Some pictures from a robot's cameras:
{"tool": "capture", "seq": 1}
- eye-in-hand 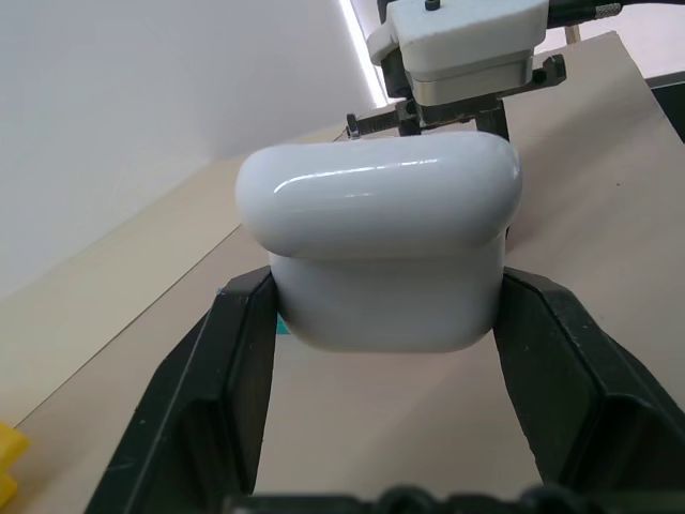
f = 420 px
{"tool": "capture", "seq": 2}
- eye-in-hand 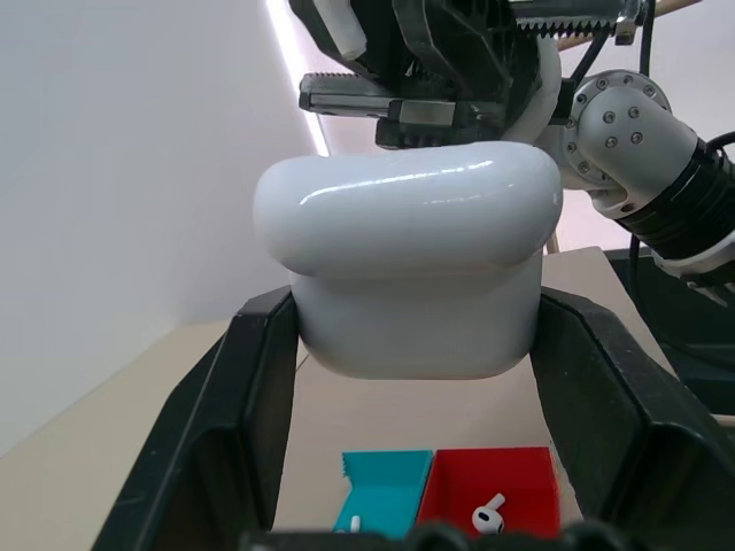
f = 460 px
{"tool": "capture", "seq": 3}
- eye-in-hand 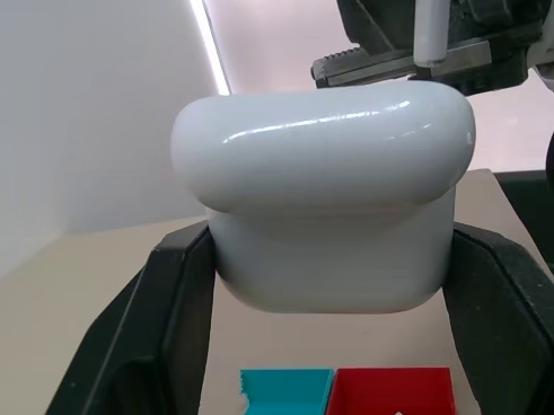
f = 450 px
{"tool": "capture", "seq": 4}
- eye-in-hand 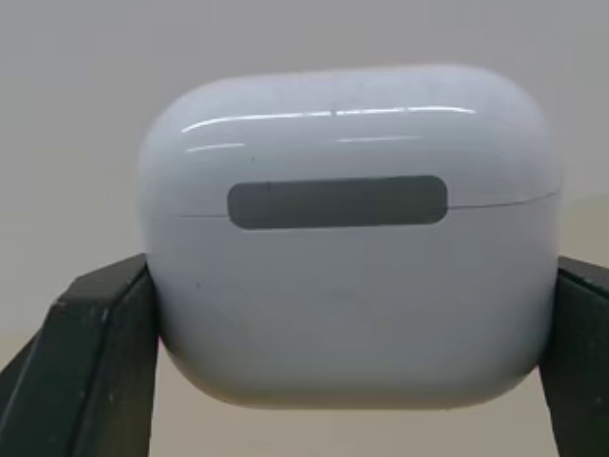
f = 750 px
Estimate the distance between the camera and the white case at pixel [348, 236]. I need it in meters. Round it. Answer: approximately 0.08 m
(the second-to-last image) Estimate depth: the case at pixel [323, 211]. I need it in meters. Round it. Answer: approximately 0.08 m
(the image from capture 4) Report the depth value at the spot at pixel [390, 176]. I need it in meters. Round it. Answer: approximately 0.08 m
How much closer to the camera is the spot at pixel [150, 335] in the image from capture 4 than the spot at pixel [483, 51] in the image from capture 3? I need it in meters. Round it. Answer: 0.06 m
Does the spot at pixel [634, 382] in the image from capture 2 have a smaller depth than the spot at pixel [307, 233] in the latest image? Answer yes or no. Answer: yes
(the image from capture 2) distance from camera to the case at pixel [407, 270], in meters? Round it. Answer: approximately 0.08 m
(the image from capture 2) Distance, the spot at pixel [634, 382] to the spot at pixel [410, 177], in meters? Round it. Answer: approximately 0.04 m
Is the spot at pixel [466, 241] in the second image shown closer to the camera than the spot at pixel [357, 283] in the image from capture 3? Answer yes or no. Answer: yes
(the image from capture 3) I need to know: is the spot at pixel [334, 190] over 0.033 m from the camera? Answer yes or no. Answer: yes
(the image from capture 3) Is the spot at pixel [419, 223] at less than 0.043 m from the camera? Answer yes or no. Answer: no
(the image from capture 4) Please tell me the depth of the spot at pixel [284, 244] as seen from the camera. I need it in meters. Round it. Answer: approximately 0.08 m
